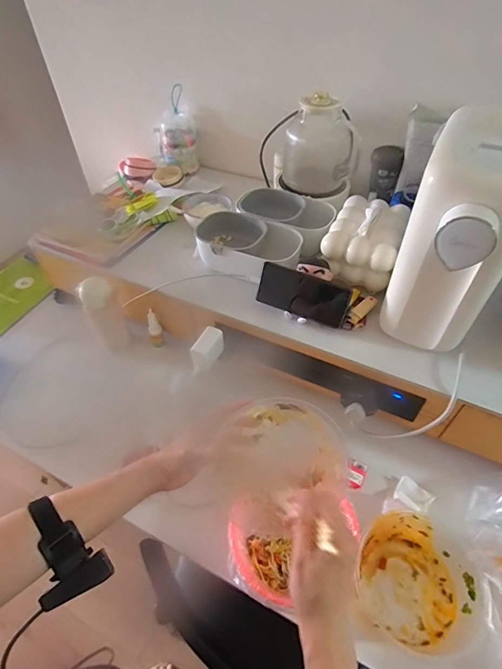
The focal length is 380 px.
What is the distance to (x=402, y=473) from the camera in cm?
67.1

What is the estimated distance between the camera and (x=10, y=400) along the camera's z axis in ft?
2.751

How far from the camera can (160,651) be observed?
1056 millimetres

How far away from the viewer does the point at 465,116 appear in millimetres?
570

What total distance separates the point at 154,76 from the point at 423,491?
1379 millimetres

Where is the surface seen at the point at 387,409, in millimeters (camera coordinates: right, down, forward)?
(235, 130, 659)

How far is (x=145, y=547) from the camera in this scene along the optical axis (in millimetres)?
1031

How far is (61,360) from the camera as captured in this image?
88.1 centimetres

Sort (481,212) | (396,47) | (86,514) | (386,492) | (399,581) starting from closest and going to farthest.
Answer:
1. (86,514)
2. (481,212)
3. (399,581)
4. (386,492)
5. (396,47)

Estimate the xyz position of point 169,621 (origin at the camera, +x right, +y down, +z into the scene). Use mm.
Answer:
(-219, 768, 1025)

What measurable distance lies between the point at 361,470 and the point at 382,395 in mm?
137

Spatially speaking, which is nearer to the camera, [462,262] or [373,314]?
[462,262]

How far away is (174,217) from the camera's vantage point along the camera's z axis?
0.914 metres

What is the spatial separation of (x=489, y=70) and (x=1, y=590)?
135.5 centimetres

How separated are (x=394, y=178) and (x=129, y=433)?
834 millimetres

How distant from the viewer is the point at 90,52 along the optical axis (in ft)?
3.691

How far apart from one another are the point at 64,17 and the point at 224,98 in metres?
0.516

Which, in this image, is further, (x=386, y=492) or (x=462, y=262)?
(x=386, y=492)

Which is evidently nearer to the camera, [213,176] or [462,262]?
[462,262]

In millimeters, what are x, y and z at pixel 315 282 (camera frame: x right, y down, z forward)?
(190, -153, 1125)

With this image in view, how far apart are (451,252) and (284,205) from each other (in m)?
0.448

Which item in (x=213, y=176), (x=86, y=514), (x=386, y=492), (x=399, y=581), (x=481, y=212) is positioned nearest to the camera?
(x=86, y=514)

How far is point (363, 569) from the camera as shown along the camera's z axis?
574mm
